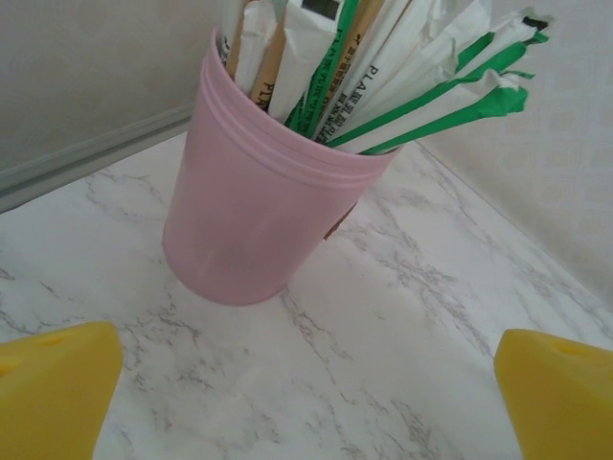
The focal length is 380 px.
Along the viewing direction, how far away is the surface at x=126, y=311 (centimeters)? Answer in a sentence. The estimated depth of the surface at x=126, y=311 from the camera is 23.7 centimetres.
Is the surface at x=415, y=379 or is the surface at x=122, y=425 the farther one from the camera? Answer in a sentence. Depth comparison of the surface at x=415, y=379 and the surface at x=122, y=425: the farther is the surface at x=415, y=379.
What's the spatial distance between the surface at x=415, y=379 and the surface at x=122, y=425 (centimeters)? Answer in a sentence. The actual distance between the surface at x=415, y=379 and the surface at x=122, y=425 is close to 21.2 centimetres.
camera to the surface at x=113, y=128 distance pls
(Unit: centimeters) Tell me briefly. The depth at the surface at x=113, y=128 is 34.0 centimetres.
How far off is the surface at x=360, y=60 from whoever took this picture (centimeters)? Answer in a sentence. The estimated depth of the surface at x=360, y=60 from the camera is 20.6 centimetres.
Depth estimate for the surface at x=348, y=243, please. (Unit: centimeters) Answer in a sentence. The surface at x=348, y=243 appears at a camera distance of 35.3 centimetres.
